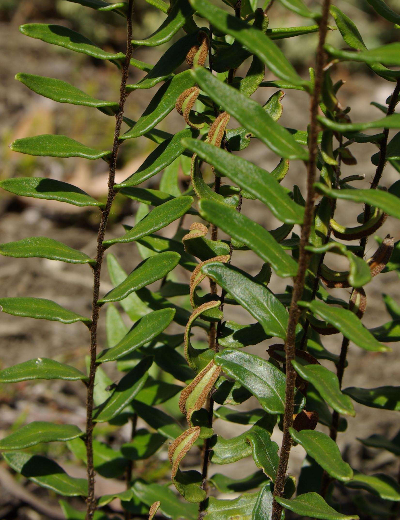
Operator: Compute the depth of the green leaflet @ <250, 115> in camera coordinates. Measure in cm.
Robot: 20.4 centimetres
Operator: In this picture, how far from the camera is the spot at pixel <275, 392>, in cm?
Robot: 23.4 centimetres
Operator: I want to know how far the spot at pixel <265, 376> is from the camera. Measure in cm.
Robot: 23.5 centimetres
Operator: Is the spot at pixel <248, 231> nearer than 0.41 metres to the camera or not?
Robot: yes
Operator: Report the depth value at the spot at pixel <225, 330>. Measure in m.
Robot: 0.260 metres
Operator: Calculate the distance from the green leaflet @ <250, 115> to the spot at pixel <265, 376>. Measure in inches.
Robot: 2.9 inches
